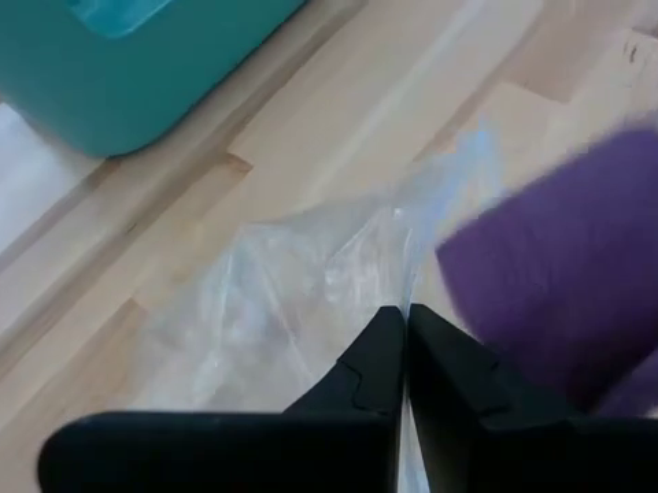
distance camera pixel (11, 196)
28.2cm
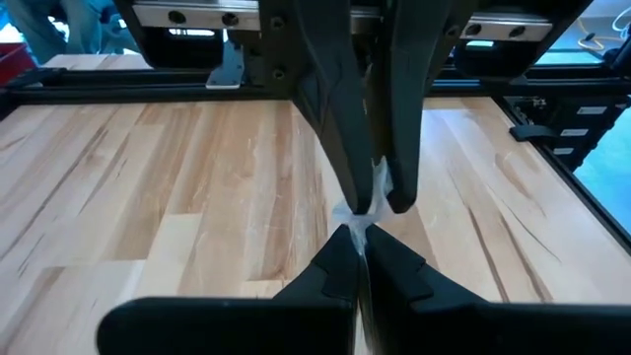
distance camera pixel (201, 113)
45.6cm
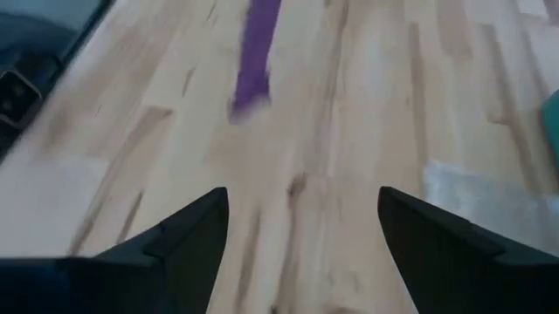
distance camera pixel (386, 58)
36.5cm
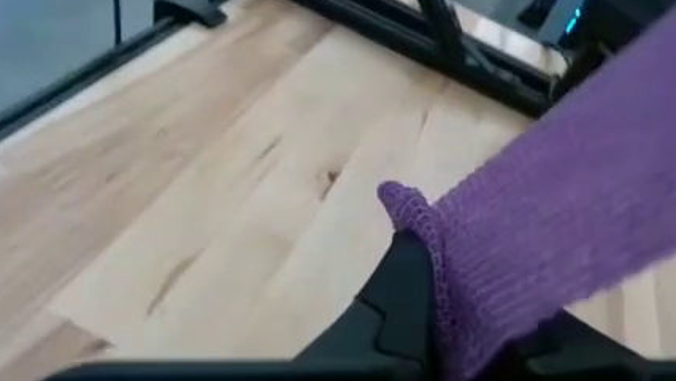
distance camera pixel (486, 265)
8.2cm
